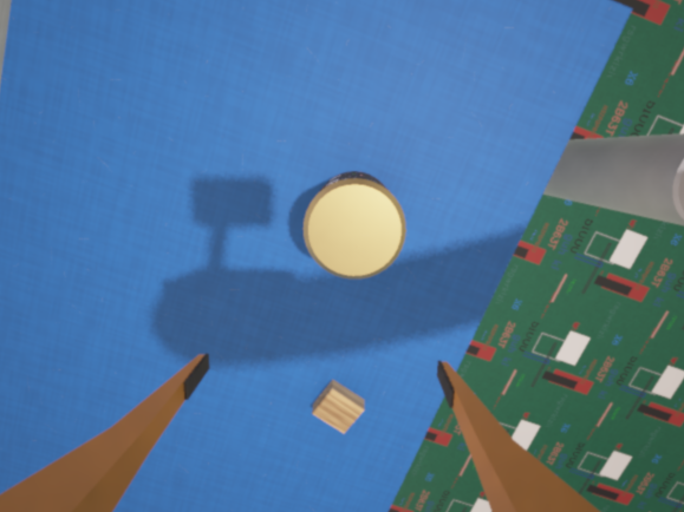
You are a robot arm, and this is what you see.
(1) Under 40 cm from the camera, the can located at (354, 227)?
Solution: yep
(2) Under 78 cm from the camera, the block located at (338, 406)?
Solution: yep
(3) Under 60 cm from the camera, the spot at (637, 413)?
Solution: nope
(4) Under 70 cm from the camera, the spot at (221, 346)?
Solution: yep
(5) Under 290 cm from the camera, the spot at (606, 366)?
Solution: yep
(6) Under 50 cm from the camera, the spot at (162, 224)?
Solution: yep
